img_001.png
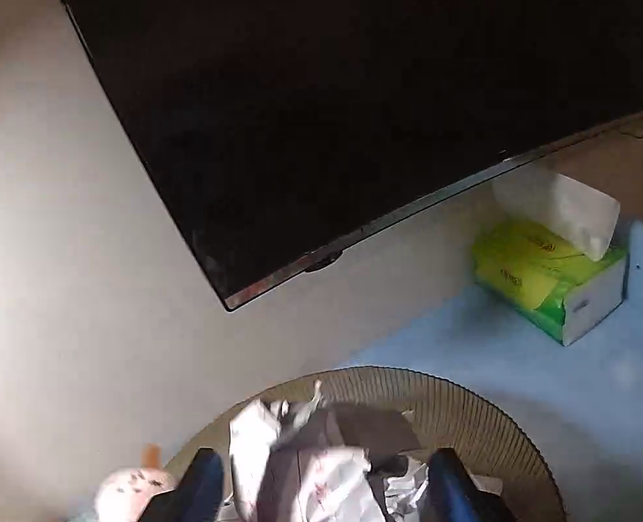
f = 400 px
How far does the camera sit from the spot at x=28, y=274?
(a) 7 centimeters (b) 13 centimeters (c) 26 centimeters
(c) 26 centimeters
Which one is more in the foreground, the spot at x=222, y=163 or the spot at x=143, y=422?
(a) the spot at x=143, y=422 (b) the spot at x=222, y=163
(b) the spot at x=222, y=163
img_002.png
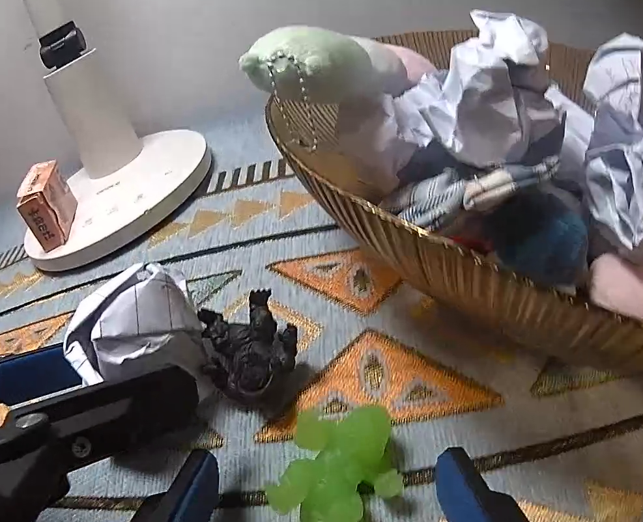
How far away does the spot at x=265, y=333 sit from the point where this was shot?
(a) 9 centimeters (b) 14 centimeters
(b) 14 centimeters
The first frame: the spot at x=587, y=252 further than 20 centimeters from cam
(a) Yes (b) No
(a) Yes
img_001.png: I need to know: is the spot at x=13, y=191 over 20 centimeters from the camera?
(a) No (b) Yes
(b) Yes
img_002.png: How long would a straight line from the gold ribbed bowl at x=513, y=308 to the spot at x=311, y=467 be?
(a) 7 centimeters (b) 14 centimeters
(a) 7 centimeters
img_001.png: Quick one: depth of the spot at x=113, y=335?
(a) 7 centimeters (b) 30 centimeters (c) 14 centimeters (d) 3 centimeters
(b) 30 centimeters
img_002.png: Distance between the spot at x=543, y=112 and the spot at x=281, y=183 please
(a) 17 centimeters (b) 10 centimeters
(a) 17 centimeters
